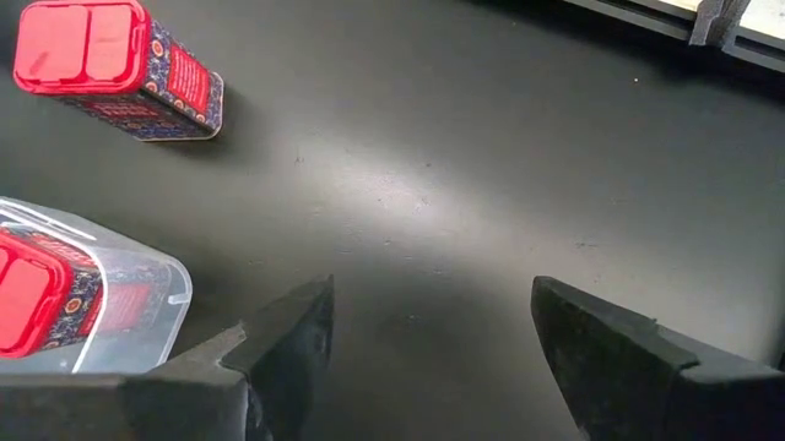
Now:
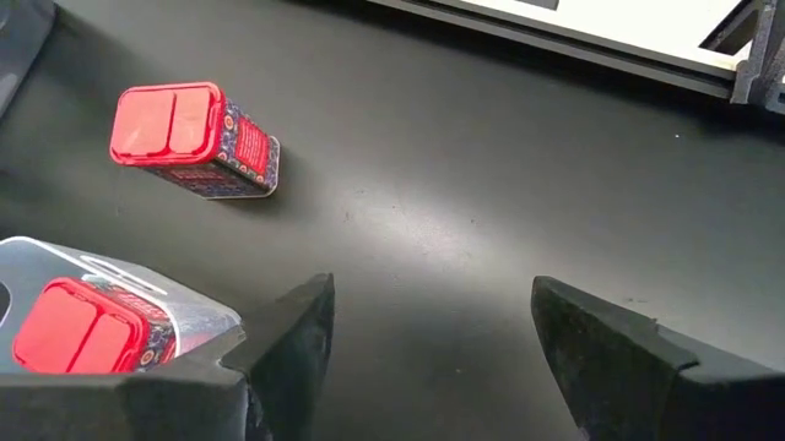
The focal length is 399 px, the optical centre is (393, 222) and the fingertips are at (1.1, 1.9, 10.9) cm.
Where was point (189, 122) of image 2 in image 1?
[108, 44]
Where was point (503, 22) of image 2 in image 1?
out of view
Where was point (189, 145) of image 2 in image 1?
[110, 70]
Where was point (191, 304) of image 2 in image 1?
[126, 251]
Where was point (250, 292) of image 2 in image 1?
[197, 241]
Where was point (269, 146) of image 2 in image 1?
[210, 82]
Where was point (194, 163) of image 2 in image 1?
[117, 93]
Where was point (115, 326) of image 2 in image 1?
[32, 271]
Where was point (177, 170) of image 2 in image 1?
[101, 104]
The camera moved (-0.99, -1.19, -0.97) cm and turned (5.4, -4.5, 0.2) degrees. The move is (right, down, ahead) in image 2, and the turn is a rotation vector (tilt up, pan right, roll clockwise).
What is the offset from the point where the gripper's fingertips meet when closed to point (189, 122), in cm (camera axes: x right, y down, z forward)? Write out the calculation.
In image 1: (108, 44)
Lens distortion: small
With the camera's turn undone = (108, 44) rotated by (-5.4, 4.5, -0.2) degrees = (161, 96)
Parallax in x = 161 - 189 = -28 px
Pixels from centre = 161 - 393 = -232 px
Depth = (focal length * move right - pixels from centre * move ahead) / parallax = (399 * (-0.99) - (-232) * (-0.97)) / (-28) = (-395.01 - 225.04) / (-28) = -620.05 / (-28) = 22.1 cm
Right of the camera = (x - centre x) * depth / focal length = (189 - 393) * 22.1 / 399 = -11.3 cm
Down from the camera = (y - centre y) * depth / focal length = (122 - 222) * 22.1 / 399 = -5.5 cm
From the fingertips = (right, down, depth) - fingertips = (-11.3, -5.5, 22.1) - (1.1, 1.9, 10.9) = (-12.4, -7.4, 11.2) cm
If I closed now, would that point be between the fingertips? no
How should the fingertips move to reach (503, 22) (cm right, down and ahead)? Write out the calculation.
In image 1: out of view, so can't triangulate
Estimated depth: about 28.0 cm
Right of the camera: about 7.8 cm
Down from the camera: about -14.2 cm
From the fingertips = (right, down, depth) - fingertips = (7.8, -14.2, 28.0) - (1.1, 1.9, 10.9) = (6.7, -16.1, 17.1) cm
If I closed now, would that point be between the fingertips? no
